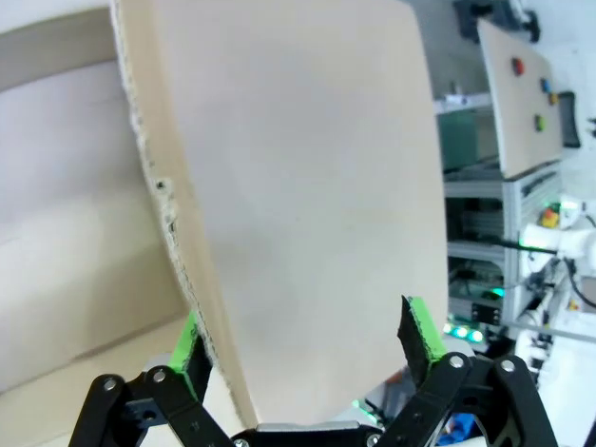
The surface at (528, 229) — depth in cm? No need to be exact.
119 cm from the camera.
Need depth of the surface at (390, 175) from the camera. [cm] No need to be exact.
Estimated at 46 cm.
Which of the surface at (99, 316) or the surface at (400, 244) is the shorter distance from the camera?
It's the surface at (99, 316).
Measure the straight-line distance from the surface at (151, 285) to the surface at (283, 286). [cm] No need to be exact.
The distance is about 14 cm.
I need the actual distance from the surface at (528, 229) to the surface at (390, 175), not the on-screen one. [cm] No need to be exact.
Looks like 109 cm.
Figure out whether the surface at (283, 286) or the surface at (384, 274) is nearer the camera.
It's the surface at (283, 286).
How far is the surface at (151, 285) from me, looking through this camera in cm? No need to be exact.
The surface at (151, 285) sits about 29 cm away.
Estimate how far the surface at (400, 244) lies from the surface at (99, 316) in the physical scene. [cm] No need to be exact.
About 40 cm apart.
